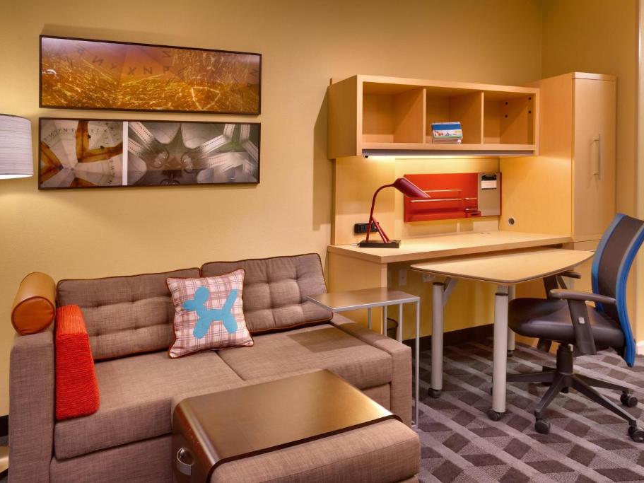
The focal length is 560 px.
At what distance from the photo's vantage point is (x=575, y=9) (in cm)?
419

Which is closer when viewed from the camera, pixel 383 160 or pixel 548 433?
pixel 548 433

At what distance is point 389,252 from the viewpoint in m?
3.31

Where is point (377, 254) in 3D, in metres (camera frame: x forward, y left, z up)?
(3.24, -0.32, -0.07)

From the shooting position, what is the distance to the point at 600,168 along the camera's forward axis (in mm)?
3890

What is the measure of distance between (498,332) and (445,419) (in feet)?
1.74

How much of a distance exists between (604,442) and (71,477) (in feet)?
7.64

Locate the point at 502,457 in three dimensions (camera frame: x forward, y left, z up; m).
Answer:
(2.54, -0.81, -0.97)

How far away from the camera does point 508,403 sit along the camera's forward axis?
10.2 ft

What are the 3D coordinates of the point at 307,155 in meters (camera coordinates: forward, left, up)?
(3.55, 0.09, 0.54)

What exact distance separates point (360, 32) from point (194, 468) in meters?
2.91

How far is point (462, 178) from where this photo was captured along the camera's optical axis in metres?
4.15

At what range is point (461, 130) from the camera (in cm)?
374

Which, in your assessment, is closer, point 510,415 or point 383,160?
point 510,415

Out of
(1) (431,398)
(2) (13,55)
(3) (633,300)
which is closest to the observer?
(2) (13,55)

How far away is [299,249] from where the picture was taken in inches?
141

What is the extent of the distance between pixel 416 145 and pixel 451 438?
1.73 meters

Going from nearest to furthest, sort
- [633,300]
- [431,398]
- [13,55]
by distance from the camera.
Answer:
[13,55] → [431,398] → [633,300]

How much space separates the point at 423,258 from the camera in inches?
131

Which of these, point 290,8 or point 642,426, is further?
point 290,8

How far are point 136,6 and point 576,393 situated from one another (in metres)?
3.25

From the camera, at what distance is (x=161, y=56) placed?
3.05m

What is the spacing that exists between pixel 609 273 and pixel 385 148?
141cm
